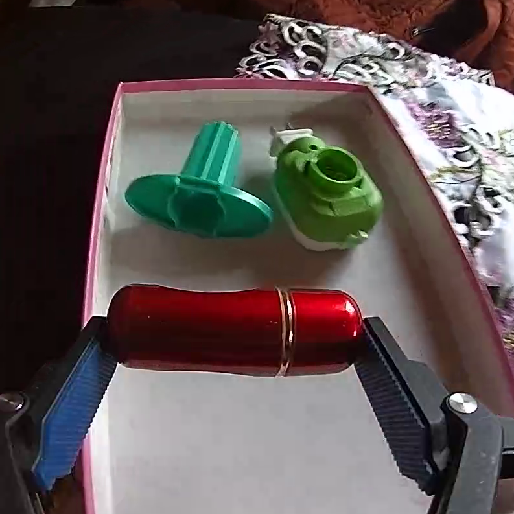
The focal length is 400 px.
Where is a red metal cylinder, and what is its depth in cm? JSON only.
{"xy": [244, 332], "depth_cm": 10.4}
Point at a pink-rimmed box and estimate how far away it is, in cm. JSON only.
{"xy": [227, 487], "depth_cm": 13.8}
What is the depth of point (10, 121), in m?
0.282
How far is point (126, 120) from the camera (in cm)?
27.1
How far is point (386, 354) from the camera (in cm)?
9.2
